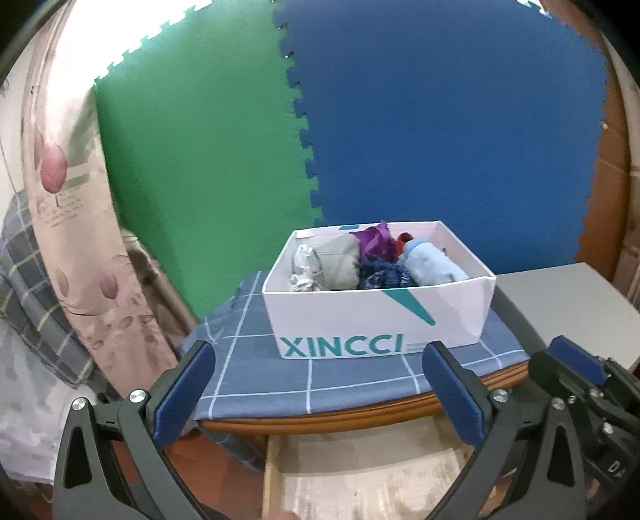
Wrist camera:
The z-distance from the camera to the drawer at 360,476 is 0.326 metres.
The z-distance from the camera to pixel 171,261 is 0.680 metres.
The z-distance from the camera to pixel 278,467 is 0.334 metres.
